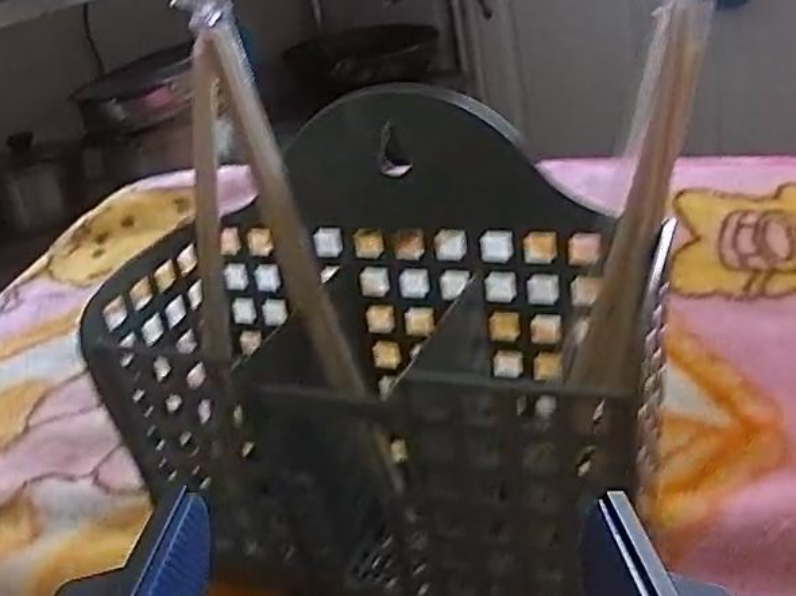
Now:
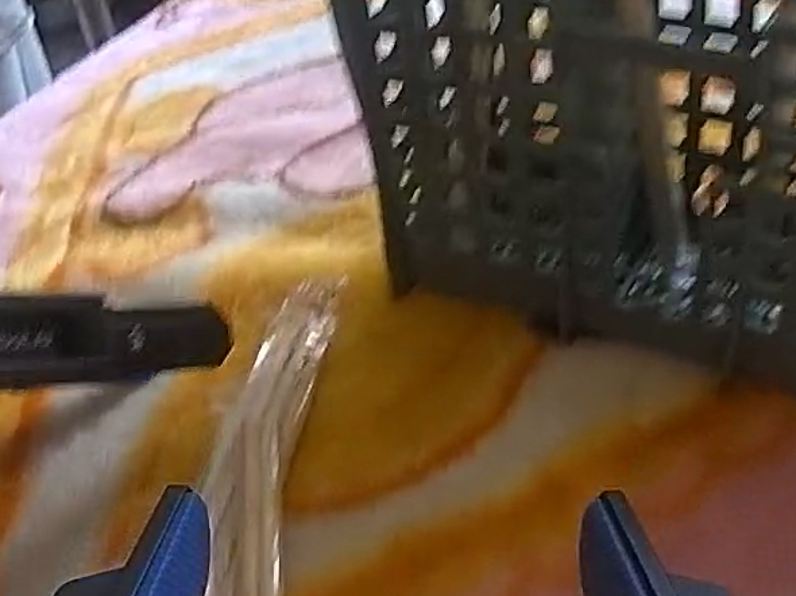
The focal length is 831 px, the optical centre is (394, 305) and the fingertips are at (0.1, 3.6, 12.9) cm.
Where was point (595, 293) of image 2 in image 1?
[329, 578]
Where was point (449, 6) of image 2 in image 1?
[200, 340]
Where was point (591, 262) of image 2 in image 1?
[322, 554]
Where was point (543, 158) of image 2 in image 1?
[261, 479]
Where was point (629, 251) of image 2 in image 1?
[366, 538]
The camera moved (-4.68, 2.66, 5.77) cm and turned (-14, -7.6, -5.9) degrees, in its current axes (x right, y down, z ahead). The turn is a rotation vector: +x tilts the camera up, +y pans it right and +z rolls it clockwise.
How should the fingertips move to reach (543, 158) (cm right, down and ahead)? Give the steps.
Same point in image 1: (261, 479)
Lens distortion: small
With the camera's turn undone = (261, 479) rotated by (14, 7.6, 5.9) degrees = (368, 264)
Parallax in x = 368 - 543 = -175 px
Pixels from centre = 368 - 394 = -26 px
Depth = (focal length * move right - pixels from centre * move ahead) / parallax = (831 * (-4.68) - (-26) * 5.77) / (-175) = (-3889.08 - (-150.02)) / (-175) = -3739.06 / (-175) = 21.4 cm
Right of the camera = (x - centre x) * depth / focal length = (543 - 394) * 21.4 / 831 = 3.8 cm
Down from the camera = (y - centre y) * depth / focal length = (158 - 305) * 21.4 / 831 = -3.8 cm
Offset = (right, down, depth) - fingertips = (3.8, -3.8, 21.4) - (0.1, 3.6, 12.9) = (3.7, -7.4, 8.5) cm
If I closed now, would that point be between the fingertips? no
